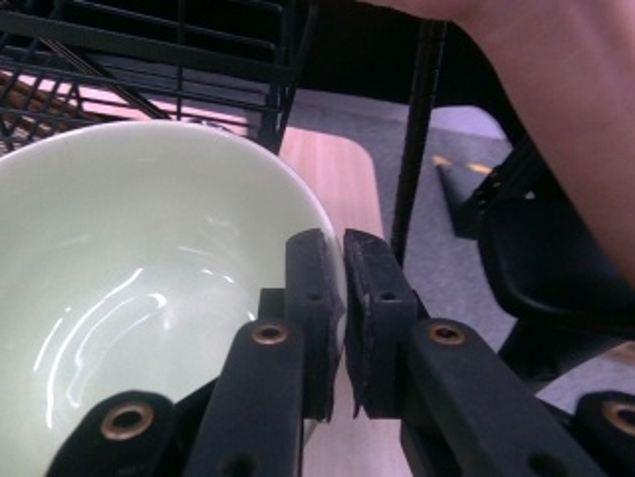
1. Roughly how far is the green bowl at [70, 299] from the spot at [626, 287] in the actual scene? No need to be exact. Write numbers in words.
twenty-nine centimetres
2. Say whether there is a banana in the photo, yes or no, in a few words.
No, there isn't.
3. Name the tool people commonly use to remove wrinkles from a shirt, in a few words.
A clothes iron
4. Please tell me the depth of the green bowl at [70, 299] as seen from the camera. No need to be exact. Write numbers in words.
sixteen centimetres
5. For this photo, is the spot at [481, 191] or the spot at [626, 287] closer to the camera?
the spot at [626, 287]
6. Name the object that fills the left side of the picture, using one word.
Bowl
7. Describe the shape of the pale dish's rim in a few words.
Round and curved
